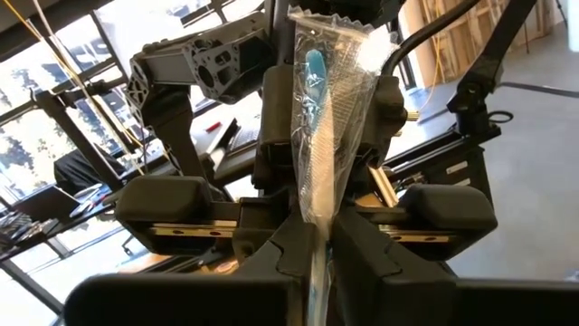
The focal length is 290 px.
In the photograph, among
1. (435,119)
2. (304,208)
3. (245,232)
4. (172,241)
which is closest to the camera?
(304,208)

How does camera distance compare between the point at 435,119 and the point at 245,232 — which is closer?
the point at 245,232

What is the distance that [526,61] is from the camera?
272.2 centimetres

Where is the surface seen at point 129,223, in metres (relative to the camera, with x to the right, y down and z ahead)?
(-0.079, 0.028, 0.142)

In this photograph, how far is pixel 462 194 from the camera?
0.15 meters

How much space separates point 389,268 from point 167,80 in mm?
329

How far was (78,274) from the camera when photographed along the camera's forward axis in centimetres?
302.4

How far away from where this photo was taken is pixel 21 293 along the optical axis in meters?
2.57

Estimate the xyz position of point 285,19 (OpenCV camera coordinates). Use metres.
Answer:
(-0.004, -0.083, 0.166)

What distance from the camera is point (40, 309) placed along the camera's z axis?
262.4 centimetres

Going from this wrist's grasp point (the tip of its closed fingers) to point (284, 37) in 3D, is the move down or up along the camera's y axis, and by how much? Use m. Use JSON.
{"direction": "up", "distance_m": 0.095}

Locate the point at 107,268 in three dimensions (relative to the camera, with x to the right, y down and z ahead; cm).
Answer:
(-182.1, 100.9, 285.5)

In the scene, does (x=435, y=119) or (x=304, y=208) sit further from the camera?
(x=435, y=119)

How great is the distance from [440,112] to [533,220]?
1.45 meters

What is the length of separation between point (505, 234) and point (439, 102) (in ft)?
5.72

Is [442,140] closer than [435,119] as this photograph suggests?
Yes

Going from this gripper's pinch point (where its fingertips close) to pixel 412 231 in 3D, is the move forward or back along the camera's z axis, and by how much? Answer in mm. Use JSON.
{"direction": "forward", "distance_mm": 40}

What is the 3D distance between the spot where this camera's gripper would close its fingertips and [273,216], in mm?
46

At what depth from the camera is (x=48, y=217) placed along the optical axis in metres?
2.06

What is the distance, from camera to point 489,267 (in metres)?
1.23

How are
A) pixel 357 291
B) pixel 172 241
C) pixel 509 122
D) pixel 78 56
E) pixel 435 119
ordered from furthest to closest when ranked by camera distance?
pixel 78 56 → pixel 435 119 → pixel 509 122 → pixel 172 241 → pixel 357 291

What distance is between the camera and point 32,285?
243.2 centimetres

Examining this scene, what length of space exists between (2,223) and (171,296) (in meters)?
3.01

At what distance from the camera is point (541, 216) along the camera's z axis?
1.33 m

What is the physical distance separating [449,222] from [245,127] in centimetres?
114.6

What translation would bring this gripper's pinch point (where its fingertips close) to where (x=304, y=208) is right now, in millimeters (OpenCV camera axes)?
(-6, -5, -13)

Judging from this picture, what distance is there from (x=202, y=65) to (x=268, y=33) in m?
0.06
